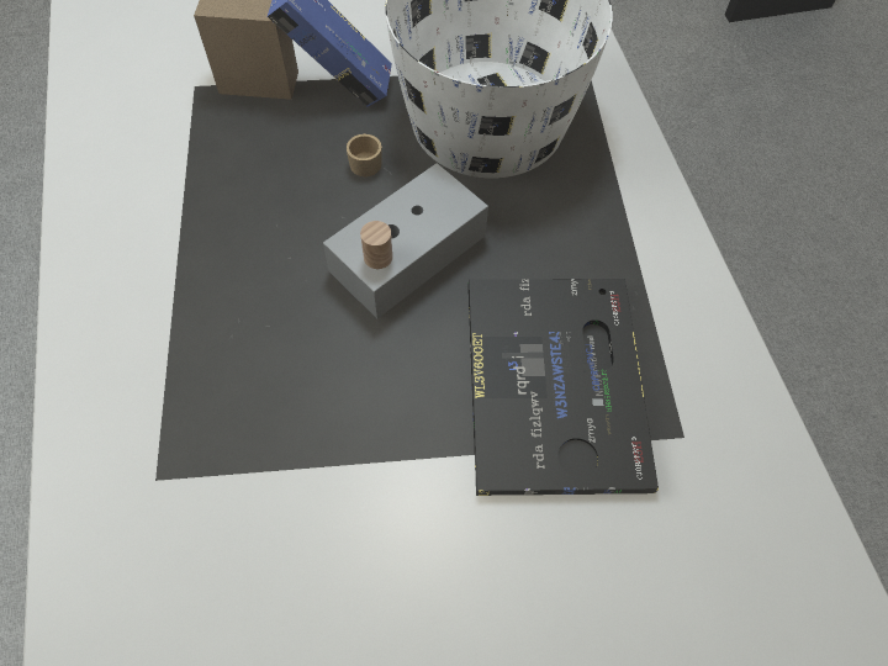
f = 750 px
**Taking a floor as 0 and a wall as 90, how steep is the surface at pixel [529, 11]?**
about 81°

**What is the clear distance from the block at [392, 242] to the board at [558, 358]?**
about 30 millimeters

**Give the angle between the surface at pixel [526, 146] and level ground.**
about 80°

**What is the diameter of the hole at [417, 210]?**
about 11 millimeters

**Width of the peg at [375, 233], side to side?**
about 26 millimeters

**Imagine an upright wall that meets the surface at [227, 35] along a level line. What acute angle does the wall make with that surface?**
about 0°

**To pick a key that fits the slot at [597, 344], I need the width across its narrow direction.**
about 24 millimeters

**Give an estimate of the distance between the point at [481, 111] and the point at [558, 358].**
about 229 millimeters

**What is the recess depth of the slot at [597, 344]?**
about 8 millimeters

